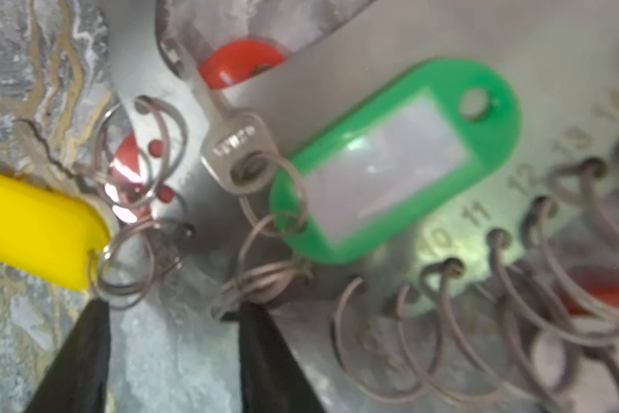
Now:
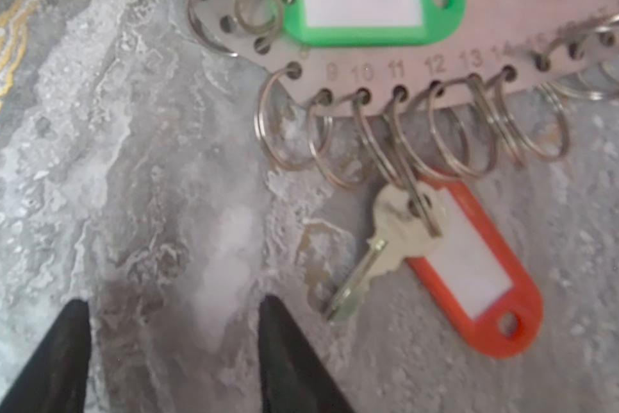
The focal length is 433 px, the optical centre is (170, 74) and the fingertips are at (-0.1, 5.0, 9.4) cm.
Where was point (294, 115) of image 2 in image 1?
[380, 328]
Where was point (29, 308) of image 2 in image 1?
out of view
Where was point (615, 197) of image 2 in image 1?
out of view
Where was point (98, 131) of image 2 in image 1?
[204, 406]
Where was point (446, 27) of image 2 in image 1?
[507, 134]
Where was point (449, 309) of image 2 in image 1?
out of view
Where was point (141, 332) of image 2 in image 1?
out of view
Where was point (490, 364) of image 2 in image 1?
out of view
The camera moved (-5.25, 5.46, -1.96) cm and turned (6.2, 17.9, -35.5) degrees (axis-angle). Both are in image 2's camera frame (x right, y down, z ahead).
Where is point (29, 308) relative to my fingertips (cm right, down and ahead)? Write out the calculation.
Match in image 1: out of view, so can't triangulate
Estimated depth ~ 10.5 cm
Right of the camera ~ -3.4 cm
Down from the camera ~ 5.3 cm
From the fingertips = (right, down, depth) - fingertips = (-3.4, 5.3, 10.5) - (-0.1, 5.0, 9.4) = (-3.3, 0.3, 1.1) cm
Would the fingertips close on that exact spot? maybe
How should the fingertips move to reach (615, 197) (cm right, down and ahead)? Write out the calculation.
Match in image 1: out of view, so can't triangulate
Estimated depth ~ 11.2 cm
Right of the camera ~ 11.5 cm
Down from the camera ~ 3.0 cm
From the fingertips = (right, down, depth) - fingertips = (11.5, 3.0, 11.2) - (-0.1, 5.0, 9.4) = (11.6, -2.0, 1.8) cm
Would the fingertips close on that exact spot? no
